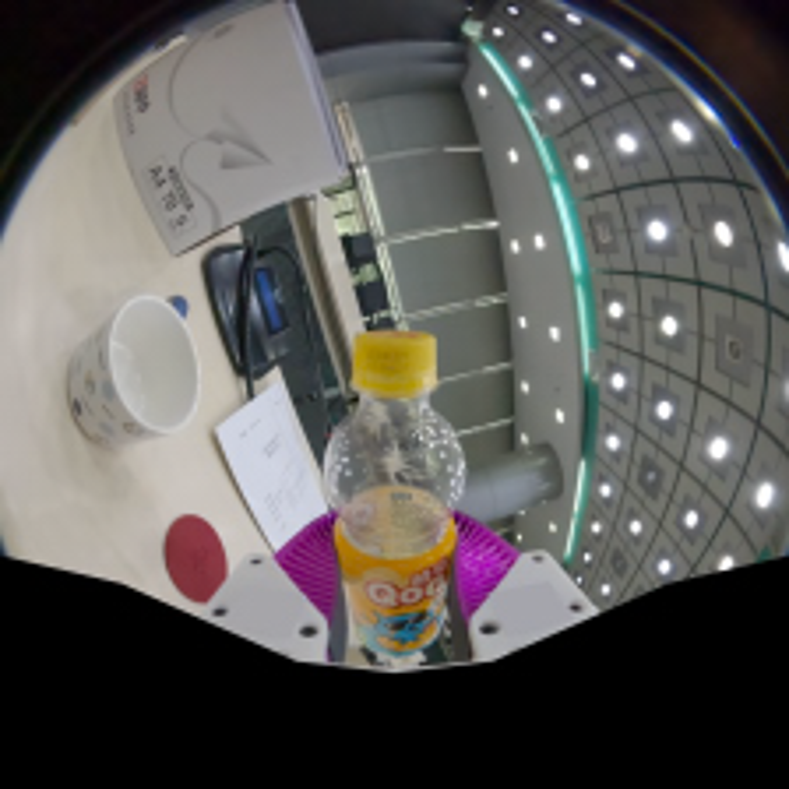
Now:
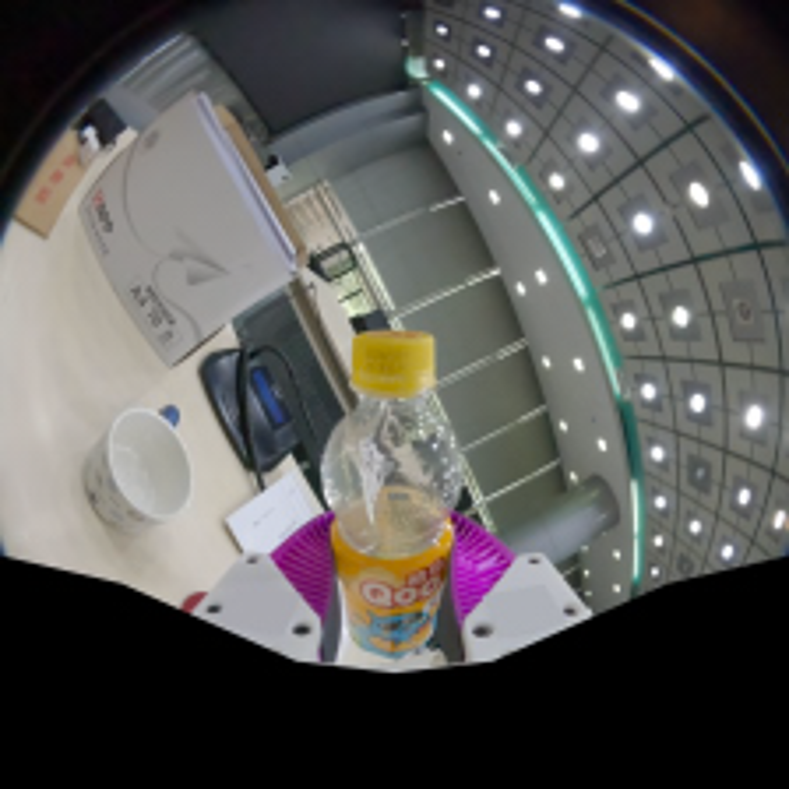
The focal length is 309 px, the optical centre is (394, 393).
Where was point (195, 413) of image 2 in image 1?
[195, 309]
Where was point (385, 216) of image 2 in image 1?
[397, 146]
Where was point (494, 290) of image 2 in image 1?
[488, 241]
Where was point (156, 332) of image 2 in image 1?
[168, 217]
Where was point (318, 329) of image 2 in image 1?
[311, 241]
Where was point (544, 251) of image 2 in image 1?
[548, 219]
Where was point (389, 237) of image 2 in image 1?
[395, 166]
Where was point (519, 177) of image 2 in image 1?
[544, 146]
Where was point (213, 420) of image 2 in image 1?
[210, 318]
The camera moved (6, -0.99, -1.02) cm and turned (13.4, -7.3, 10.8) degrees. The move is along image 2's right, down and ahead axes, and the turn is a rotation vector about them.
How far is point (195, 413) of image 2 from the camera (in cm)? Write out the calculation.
Match in image 1: (195, 309)
Lens distortion: too large to triangulate
Estimated depth ≈ 36.0 cm
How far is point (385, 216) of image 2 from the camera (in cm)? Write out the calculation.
Match in image 1: (397, 146)
Lens distortion: too large to triangulate
Estimated depth ≈ 450.8 cm
